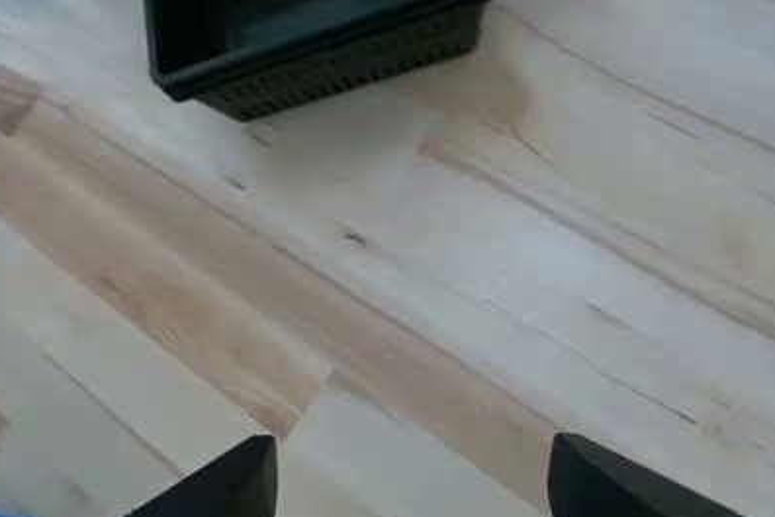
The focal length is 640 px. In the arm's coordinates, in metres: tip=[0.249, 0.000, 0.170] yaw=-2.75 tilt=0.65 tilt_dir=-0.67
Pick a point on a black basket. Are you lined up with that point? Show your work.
Black basket: pixel (257, 55)
Where the gripper would land if lowered vertically: (536, 473)
Offset right in the picture ~ -0.108 m
Offset up in the picture ~ 0.185 m
Picture right, in the arm's axes = (cos(yaw), sin(yaw)) = (cos(-2.75), sin(-2.75)) = (-0.924, -0.382)
Picture up, in the arm's axes = (-sin(yaw), cos(yaw)) = (0.382, -0.924)
Move = offset right * picture right + offset up * picture up = -0.108 * (-0.924, -0.382) + 0.185 * (0.382, -0.924) = (0.170, -0.130) m
Goal = tip + move = (0.249, 0.000) + (0.170, -0.130) = (0.419, -0.130) m
Distance to move = sqrt(0.170**2 + (-0.130)**2) = 0.214 m
Lined up (within 0.02 m)? 0.214 >= 0.02, so no
